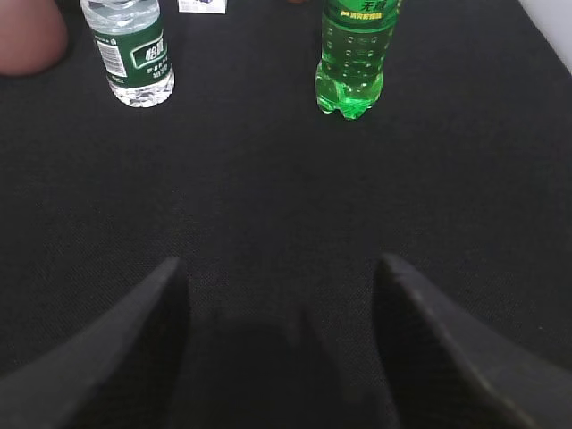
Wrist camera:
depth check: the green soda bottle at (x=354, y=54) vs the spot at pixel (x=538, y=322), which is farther The more distant is the green soda bottle at (x=354, y=54).
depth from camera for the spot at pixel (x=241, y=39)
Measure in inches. The depth is 17.9 inches.
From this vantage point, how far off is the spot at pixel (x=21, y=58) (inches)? I'd estimate 14.7 inches.
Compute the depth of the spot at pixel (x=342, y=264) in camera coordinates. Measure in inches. The spot at pixel (x=342, y=264) sits about 11.6 inches away.
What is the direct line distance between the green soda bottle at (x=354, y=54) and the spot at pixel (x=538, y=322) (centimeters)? Estimated: 22.1 centimeters.
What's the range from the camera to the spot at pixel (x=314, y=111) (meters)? Its depth is about 0.389 meters.
